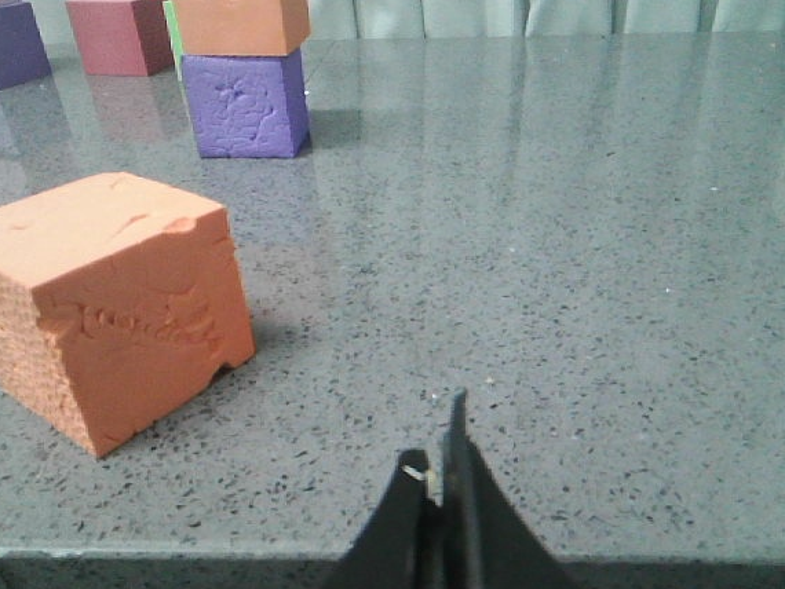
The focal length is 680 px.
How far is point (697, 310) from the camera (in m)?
0.266
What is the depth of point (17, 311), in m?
0.185
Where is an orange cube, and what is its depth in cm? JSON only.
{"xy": [116, 303], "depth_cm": 19.4}
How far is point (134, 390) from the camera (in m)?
0.207
